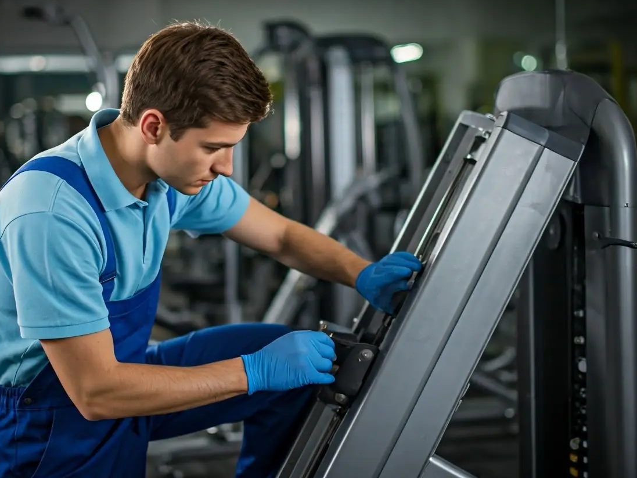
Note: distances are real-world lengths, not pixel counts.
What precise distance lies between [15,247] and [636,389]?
112 centimetres

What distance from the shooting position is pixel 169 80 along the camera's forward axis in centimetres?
119

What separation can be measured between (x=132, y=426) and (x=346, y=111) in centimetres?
245

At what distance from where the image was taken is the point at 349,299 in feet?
9.70

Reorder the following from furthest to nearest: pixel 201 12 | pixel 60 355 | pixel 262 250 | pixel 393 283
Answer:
pixel 201 12 > pixel 262 250 > pixel 393 283 > pixel 60 355

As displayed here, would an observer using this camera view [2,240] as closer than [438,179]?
Yes

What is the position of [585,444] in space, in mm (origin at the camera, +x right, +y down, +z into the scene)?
(518, 399, 1444)

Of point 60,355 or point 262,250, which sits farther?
point 262,250

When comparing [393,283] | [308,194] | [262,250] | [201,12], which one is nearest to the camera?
[393,283]

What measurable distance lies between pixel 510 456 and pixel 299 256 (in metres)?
1.52

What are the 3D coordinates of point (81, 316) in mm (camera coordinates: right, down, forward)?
(-379, 125, 1171)

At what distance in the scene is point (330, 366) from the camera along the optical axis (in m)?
1.28

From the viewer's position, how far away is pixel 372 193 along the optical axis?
3758 millimetres

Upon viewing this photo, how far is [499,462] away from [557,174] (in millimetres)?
1675

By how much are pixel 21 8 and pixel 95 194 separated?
5.66m

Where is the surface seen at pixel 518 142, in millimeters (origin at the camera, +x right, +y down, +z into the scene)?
(335, -163, 1241)

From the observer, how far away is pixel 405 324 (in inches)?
48.4

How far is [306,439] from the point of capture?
143 centimetres

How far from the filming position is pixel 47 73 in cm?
689

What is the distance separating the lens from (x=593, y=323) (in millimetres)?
1392

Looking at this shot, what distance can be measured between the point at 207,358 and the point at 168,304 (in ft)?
14.9

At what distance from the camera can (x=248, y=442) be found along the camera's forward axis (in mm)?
1497

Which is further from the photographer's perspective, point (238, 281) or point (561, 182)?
point (238, 281)
